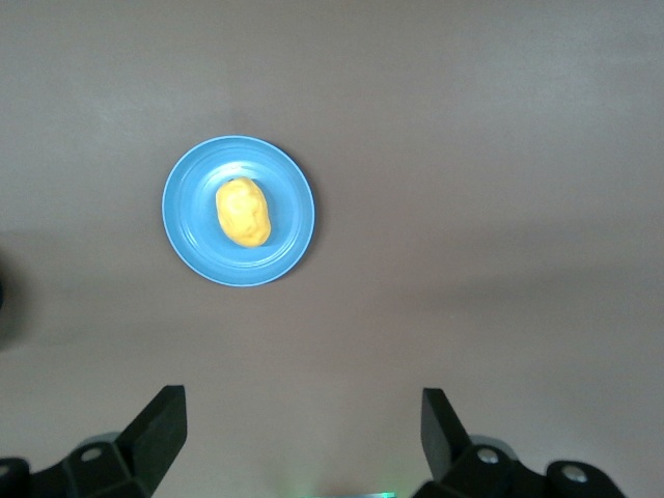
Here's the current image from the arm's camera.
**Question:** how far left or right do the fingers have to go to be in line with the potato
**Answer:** 9.9 centimeters left

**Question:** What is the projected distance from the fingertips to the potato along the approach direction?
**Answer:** 34.4 centimeters

